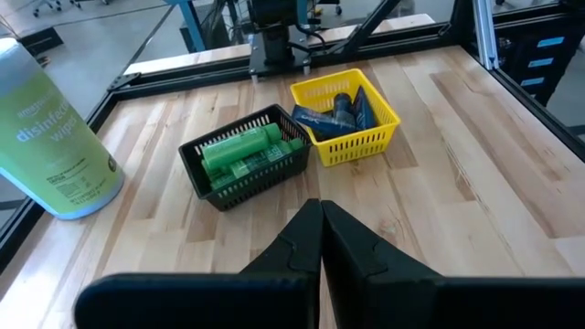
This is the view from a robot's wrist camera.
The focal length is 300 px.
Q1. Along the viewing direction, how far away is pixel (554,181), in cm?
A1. 33.6

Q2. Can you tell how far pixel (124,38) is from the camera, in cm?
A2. 358.2

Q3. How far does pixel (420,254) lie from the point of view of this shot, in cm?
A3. 30.2

